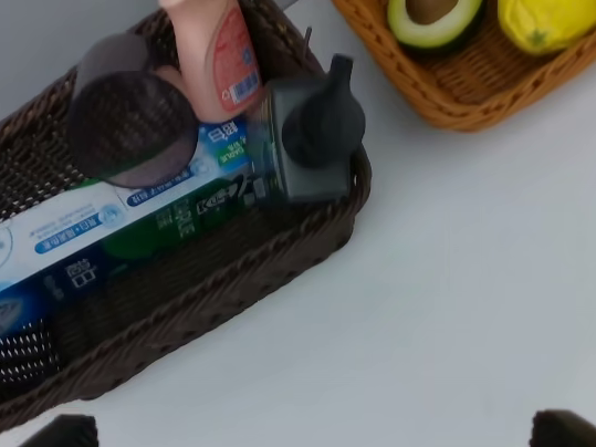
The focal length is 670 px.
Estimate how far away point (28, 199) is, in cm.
48.8
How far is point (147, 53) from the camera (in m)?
0.390
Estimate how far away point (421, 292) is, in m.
0.431
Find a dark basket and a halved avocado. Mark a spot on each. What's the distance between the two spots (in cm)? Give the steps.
Dark basket: pixel (9, 386), depth ≈ 42.9 cm
Halved avocado: pixel (424, 24), depth ≈ 42.6 cm
Gap in the image plane ≈ 34.7 cm
Depth gap = 42.9 − 42.6 = 0.3 cm
Straight-line distance = √(gap in the image plane² + depth gap²) = √(34.7² + 0.3²) = 34.7 cm
